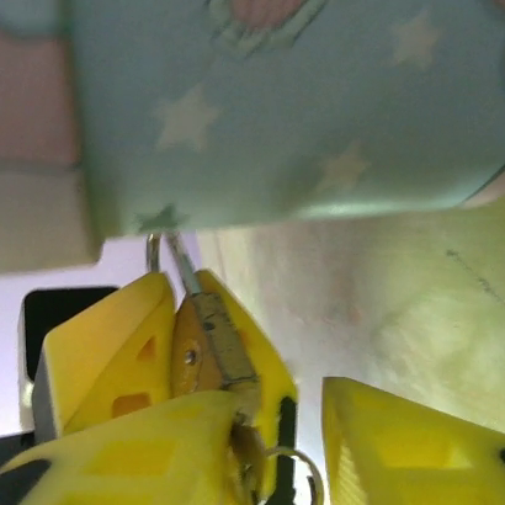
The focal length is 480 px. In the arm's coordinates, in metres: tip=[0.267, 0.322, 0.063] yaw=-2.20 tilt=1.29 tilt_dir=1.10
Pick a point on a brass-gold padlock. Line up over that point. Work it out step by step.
Brass-gold padlock: pixel (206, 344)
Going straight down, the gripper lands at: (273, 403)
Gap right in the picture ≈ -0.012 m
Gap up in the picture ≈ 0.006 m
Picture right, in the arm's axes = (cos(yaw), sin(yaw)) = (cos(-2.20), sin(-2.20)) = (-0.589, -0.808)
Picture up, in the arm's axes = (-sin(yaw), cos(yaw)) = (0.808, -0.589)
Move = gap right × picture right + gap up × picture up = -0.012 × (-0.589, -0.808) + 0.006 × (0.808, -0.589) = (0.012, 0.006) m
Target = tip + move = (0.267, 0.322) + (0.012, 0.006) = (0.279, 0.328) m
Distance to move = √(0.012² + 0.006²) = 0.013 m
Lined up before the move (within 0.02 m)? 0.013 < 0.02, so yes
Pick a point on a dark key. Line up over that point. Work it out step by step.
Dark key: pixel (255, 451)
Going straight down, the gripper lands at: (273, 403)
Gap right in the picture ≈ 0.008 m, after correcting for the viewing angle (in raw pixels, the point is left of the landing spot)
Gap up in the picture ≈ -0.002 m
Picture right, in the arm's axes = (cos(yaw), sin(yaw)) = (cos(-2.20), sin(-2.20)) = (-0.589, -0.808)
Picture up, in the arm's axes = (-sin(yaw), cos(yaw)) = (0.808, -0.589)
Move = gap right × picture right + gap up × picture up = 0.008 × (-0.589, -0.808) + (-0.002) × (0.808, -0.589) = (-0.006, -0.005) m
Target = tip + move = (0.267, 0.322) + (-0.006, -0.005) = (0.261, 0.317) m
Distance to move = √((-0.006)² + (-0.005)²) = 0.008 m
Lined up before the move (within 0.02 m)? 0.008 < 0.02, so yes
